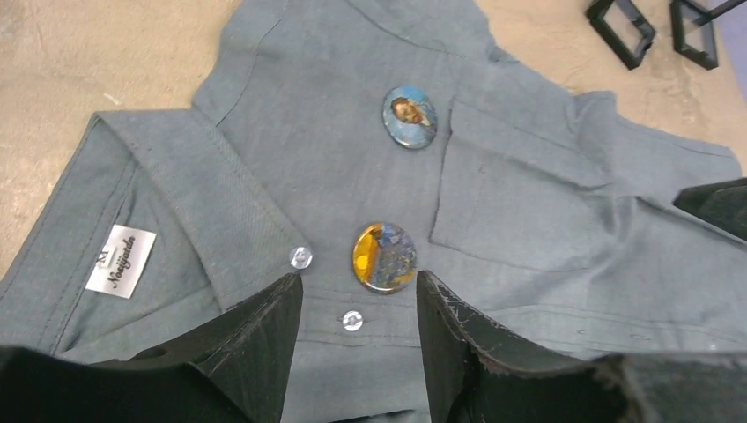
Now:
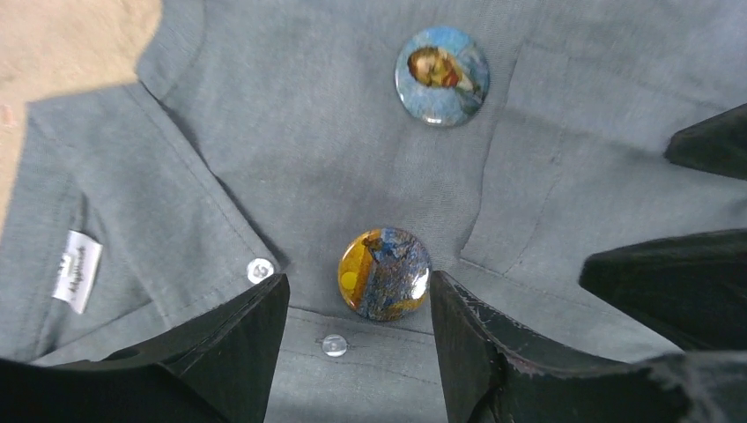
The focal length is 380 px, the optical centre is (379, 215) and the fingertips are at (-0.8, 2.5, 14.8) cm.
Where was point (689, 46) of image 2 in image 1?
[532, 108]
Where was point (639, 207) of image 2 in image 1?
[530, 198]
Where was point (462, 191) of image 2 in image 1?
[428, 192]
